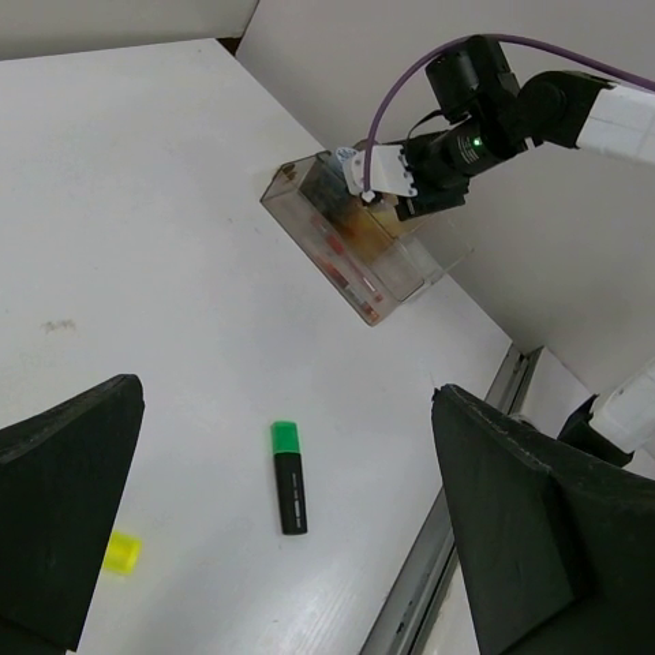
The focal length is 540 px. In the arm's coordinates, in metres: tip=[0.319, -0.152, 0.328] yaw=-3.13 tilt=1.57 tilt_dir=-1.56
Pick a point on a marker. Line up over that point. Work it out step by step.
Marker: pixel (285, 440)
Spot straight below the gripper: (71, 610)
Error right in the image ≈ 0.151 m
Error up in the image ≈ 0.164 m
Image right, in the arm's axes = (cos(yaw), sin(yaw)) = (cos(-3.13), sin(-3.13)) = (-1.000, -0.012)
Image up, in the arm's axes = (-sin(yaw), cos(yaw)) = (0.012, -1.000)
Move = error right · image right + error up · image up = 0.151 · (-1.000, -0.012) + 0.164 · (0.012, -1.000) = (-0.149, -0.166) m
Target = tip + move = (0.319, -0.152) + (-0.149, -0.166) = (0.170, -0.318) m
Distance to move = √((-0.149)² + (-0.166)²) = 0.223 m
Lined up already (within 0.02 m)? 0.223 ≥ 0.02, so no
